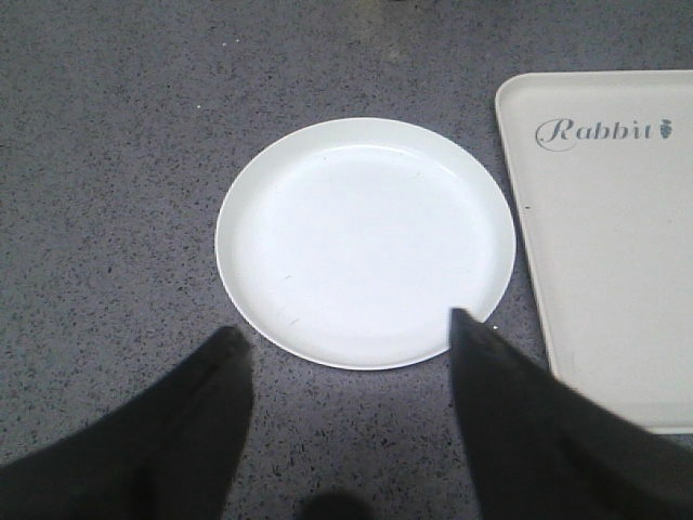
The estimated distance from the surface at (396,151) to the surface at (296,254) is 10.8 centimetres.
The estimated distance from the surface at (256,369) to the surface at (319,351) is 3.8 centimetres.
The estimated distance from the surface at (36,108) to the surface at (132,115) is 7.9 centimetres.
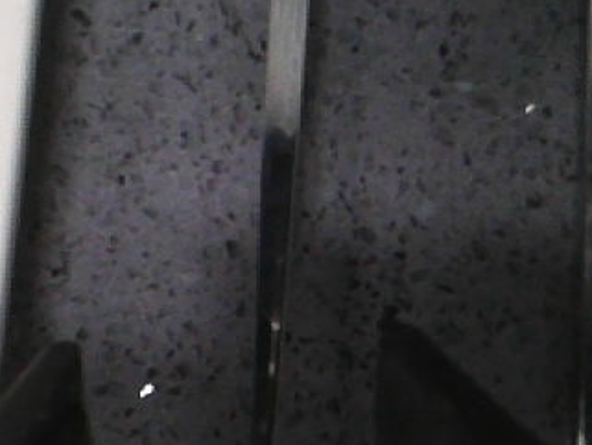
The estimated distance from the surface at (192,58) to the surface at (554,157) is 7.0 centimetres.
The estimated distance from the surface at (111,386) to the surface at (259,360) is 2.8 centimetres.
The estimated distance from the surface at (388,407) to the surface at (364,408) is 6.1 centimetres.
